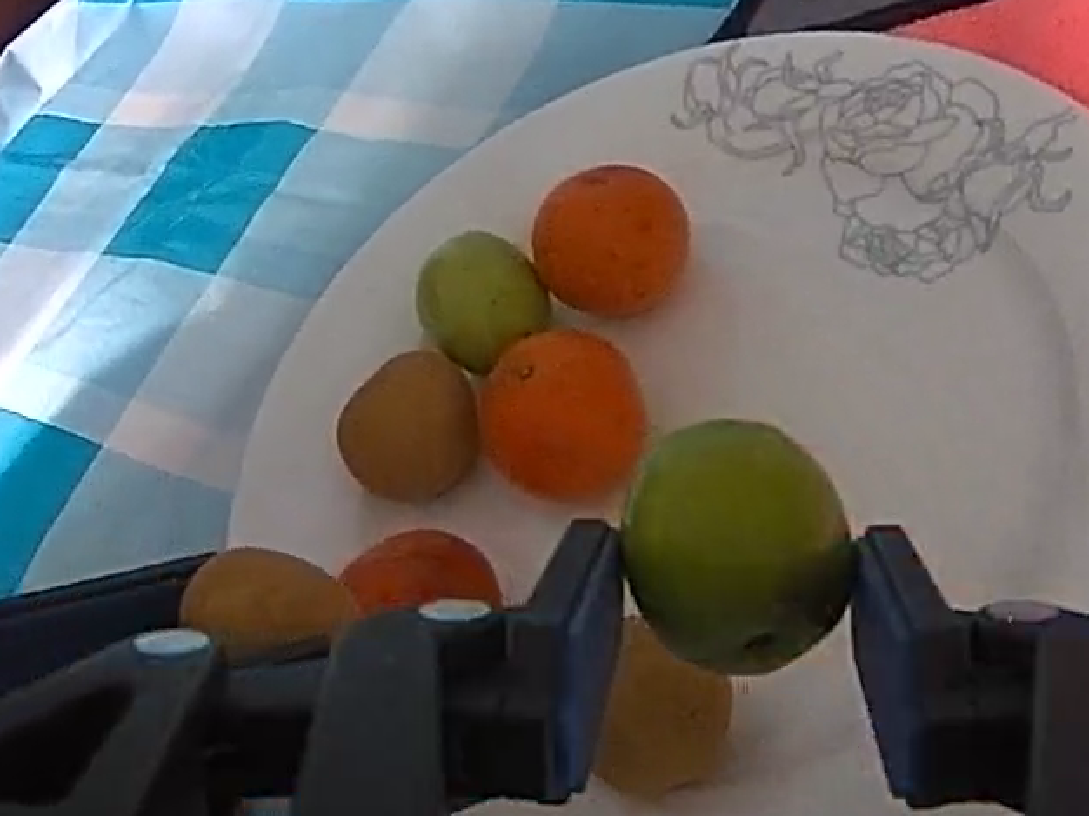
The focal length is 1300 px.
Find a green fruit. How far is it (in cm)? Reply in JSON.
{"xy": [740, 547], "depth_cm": 13.7}
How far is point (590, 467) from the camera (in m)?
0.240
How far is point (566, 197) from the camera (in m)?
0.267
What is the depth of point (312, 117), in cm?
37.2
